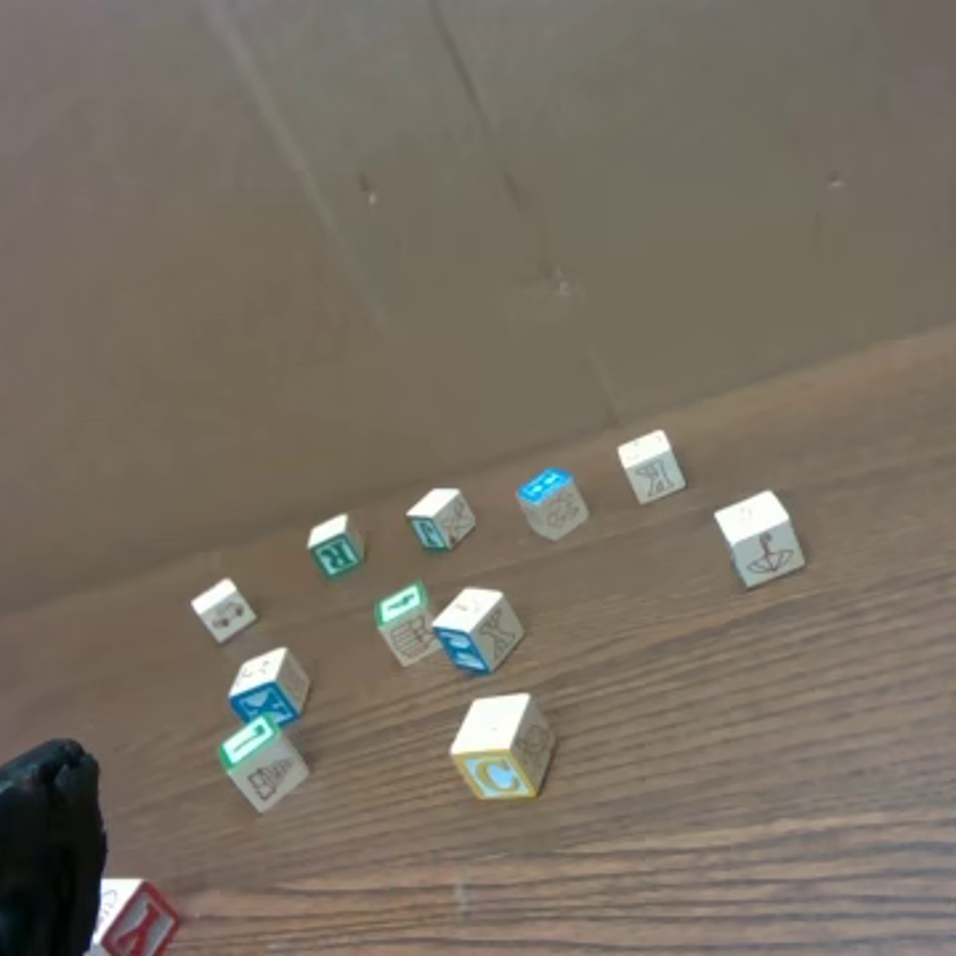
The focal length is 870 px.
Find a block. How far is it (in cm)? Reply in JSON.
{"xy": [503, 742], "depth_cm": 35.0}
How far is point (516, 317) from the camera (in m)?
0.632
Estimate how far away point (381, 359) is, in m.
0.673
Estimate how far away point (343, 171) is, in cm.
60.2
